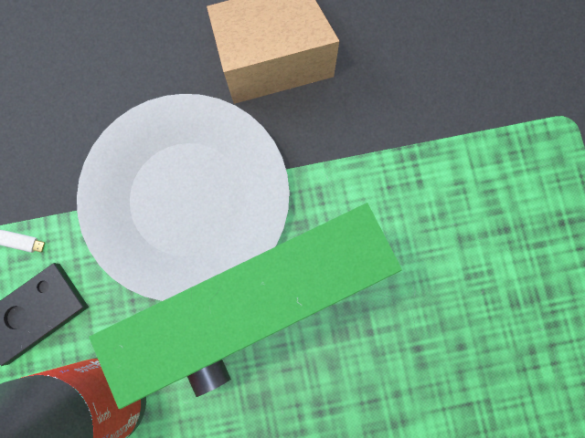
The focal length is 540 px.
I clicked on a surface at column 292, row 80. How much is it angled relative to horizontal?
90 deg
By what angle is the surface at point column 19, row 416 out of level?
61 deg
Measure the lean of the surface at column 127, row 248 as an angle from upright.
64 deg
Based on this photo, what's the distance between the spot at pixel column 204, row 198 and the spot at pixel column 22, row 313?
16 cm
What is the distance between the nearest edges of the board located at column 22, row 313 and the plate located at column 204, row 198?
3 cm
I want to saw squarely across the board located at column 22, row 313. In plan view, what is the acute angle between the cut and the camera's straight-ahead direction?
36 deg
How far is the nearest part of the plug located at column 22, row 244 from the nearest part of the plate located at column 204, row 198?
4 cm
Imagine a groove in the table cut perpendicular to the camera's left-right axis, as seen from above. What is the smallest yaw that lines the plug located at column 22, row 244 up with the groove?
74 deg
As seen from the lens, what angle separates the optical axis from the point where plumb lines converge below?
9 deg
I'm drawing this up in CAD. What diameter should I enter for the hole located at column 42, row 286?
1 cm
